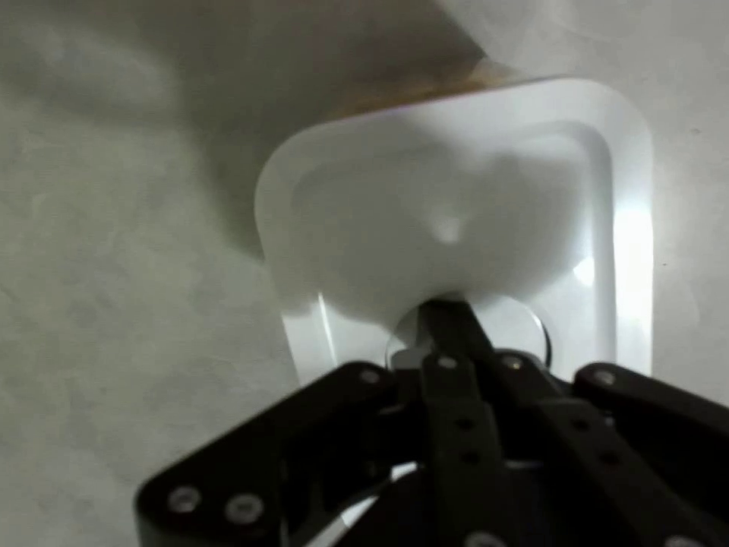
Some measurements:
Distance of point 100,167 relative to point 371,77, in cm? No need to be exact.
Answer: ~16cm
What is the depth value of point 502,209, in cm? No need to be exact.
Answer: The depth is 16cm.
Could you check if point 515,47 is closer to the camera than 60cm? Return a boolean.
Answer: true
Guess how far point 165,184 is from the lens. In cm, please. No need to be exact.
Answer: 32cm, roughly.
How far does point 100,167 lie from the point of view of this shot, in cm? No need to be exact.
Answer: I'd estimate 32cm.
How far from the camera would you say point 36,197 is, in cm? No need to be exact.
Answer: Somewhere near 33cm.
